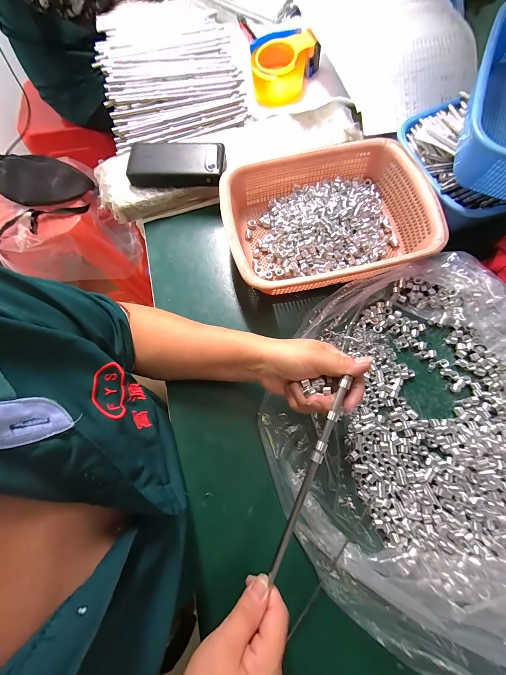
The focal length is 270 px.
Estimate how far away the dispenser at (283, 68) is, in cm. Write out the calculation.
Edge pixels: (283, 37), (283, 106)
Physical span ≈ 13.4 cm
Span in the image = 106 - 37 = 69 px
Depth = focal length × physical span / span in the image = 270 × 13.4 / 69 = 52.4 cm
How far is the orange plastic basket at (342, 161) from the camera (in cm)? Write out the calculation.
Edge pixels: (227, 241), (437, 197)
Physical span ≈ 33.0 cm
Span in the image = √((437 - 227)² + (241 - 197)²) = 215 px
Depth = focal length × physical span / span in the image = 270 × 33.0 / 215 = 41.4 cm
